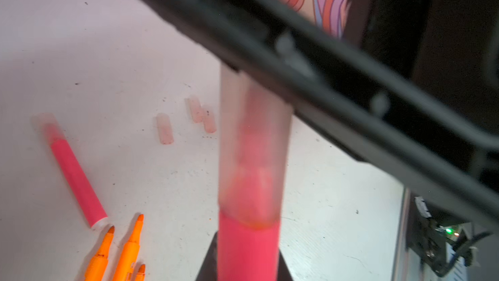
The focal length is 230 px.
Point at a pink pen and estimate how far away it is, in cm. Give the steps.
Position in the image: (65, 156)
Opposite edges: (41, 114), (102, 227)
Apparent size = sqrt((102 - 41)^2 + (227 - 114)^2) = 128 px
True size ≈ 14.1 cm
Distance from the camera = focal length * true size / apparent size = 230 * 14.1 / 128 = 25.3 cm
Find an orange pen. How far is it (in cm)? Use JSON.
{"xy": [98, 262], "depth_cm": 20.1}
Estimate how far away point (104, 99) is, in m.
0.295
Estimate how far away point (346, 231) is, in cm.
33.6
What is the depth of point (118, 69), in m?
0.326
